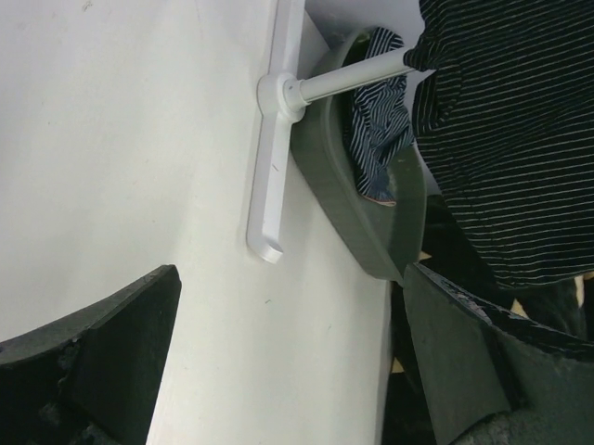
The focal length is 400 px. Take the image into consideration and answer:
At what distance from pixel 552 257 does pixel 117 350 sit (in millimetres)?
281

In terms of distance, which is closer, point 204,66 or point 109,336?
point 109,336

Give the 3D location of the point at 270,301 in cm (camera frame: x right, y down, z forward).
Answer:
(-2.8, 8.3, 42.1)

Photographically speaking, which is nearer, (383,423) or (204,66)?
(204,66)

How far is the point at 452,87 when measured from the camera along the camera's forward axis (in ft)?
0.958

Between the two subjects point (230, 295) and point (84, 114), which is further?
point (230, 295)

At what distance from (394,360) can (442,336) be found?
0.611 meters

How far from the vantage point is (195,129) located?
1.158 ft

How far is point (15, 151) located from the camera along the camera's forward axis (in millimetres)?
231

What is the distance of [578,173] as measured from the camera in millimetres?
258

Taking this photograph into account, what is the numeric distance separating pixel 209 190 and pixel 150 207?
0.217ft

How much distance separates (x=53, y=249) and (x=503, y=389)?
25.2cm

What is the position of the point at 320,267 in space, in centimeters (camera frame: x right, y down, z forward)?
(3.0, 5.8, 51.7)

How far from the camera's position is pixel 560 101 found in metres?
0.260

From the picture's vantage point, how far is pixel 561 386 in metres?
0.062

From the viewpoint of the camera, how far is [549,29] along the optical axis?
26.1 centimetres

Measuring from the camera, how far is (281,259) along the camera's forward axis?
44.6 cm
